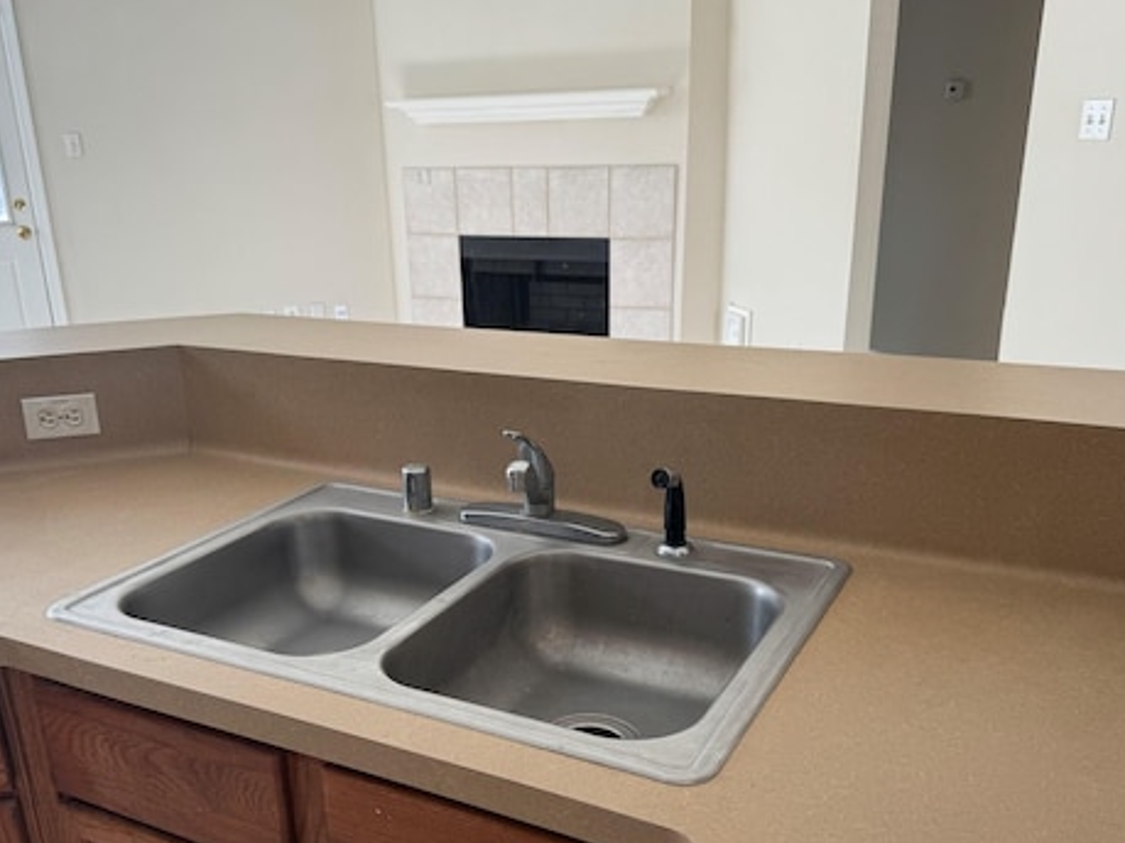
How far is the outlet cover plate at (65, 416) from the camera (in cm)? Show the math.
Edge pixels: (23, 421), (98, 414)
Physical size ≈ 12.5 cm
Size in pixels = √((98 - 23)² + (421 - 414)²) = 75 px
Focal length ≈ 1000 px
Depth = focal length × physical size / size in pixels = 1000 × 12.5 / 75 = 166.7 cm
